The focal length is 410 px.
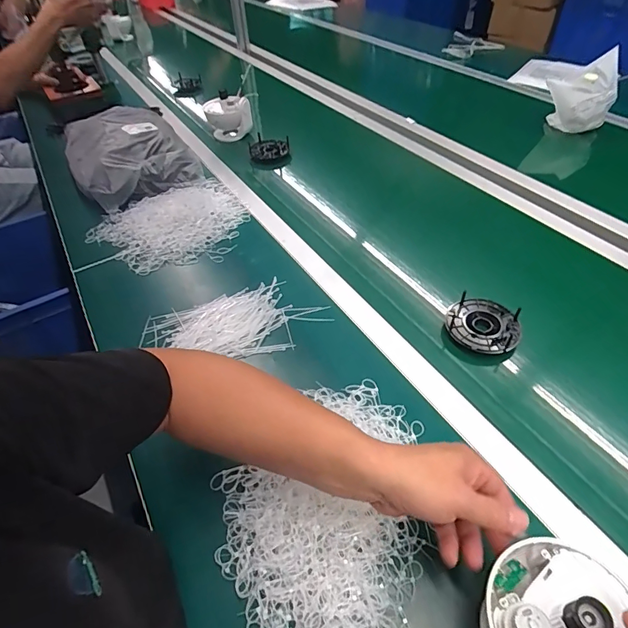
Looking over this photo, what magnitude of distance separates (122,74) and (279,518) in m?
1.61

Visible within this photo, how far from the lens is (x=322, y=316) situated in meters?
0.65

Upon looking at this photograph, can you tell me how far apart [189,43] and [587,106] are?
7.224 feet

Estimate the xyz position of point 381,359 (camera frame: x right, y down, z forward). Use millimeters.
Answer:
(94, 63, 580)

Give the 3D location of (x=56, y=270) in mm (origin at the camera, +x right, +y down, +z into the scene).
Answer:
(-783, -131, 1253)

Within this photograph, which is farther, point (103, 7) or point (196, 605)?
point (103, 7)

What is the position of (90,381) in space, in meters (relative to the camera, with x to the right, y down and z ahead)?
(-0.167, 0.050, 0.308)

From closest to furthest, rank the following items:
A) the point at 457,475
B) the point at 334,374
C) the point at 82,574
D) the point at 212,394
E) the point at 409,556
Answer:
1. the point at 82,574
2. the point at 457,475
3. the point at 212,394
4. the point at 409,556
5. the point at 334,374

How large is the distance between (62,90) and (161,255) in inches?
34.83

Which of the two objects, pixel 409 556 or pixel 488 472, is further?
pixel 409 556

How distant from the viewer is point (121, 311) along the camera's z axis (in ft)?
2.24

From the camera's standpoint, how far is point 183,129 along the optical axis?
1049mm

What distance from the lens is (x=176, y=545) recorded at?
42.6 centimetres

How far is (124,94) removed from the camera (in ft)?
4.51

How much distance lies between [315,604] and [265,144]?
99.1 centimetres

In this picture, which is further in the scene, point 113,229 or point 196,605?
point 113,229

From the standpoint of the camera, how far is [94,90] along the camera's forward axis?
4.295 ft

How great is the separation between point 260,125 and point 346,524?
3.556 feet

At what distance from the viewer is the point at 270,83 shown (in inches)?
47.63

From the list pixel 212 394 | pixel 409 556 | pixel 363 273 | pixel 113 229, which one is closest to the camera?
pixel 212 394

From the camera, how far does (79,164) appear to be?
89.0 centimetres

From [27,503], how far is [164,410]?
0.460 feet

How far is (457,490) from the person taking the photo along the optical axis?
327mm
